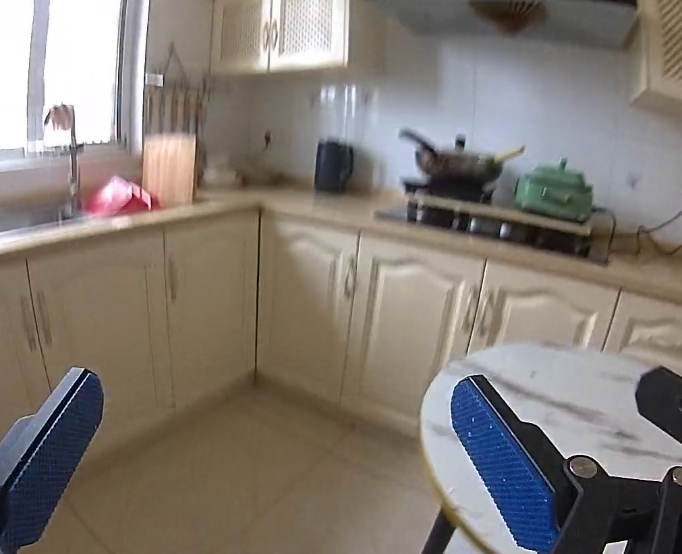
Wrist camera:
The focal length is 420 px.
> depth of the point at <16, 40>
approx. 3.4 ft
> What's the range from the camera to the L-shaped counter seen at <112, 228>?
approx. 3.1 ft
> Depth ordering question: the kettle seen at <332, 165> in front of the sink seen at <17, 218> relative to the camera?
nope
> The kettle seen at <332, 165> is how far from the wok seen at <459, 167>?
approx. 2.1 ft
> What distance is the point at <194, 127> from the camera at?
approx. 5.6 ft
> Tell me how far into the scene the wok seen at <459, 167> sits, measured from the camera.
approx. 4.0 ft
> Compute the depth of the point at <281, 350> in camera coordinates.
approx. 5.1 ft
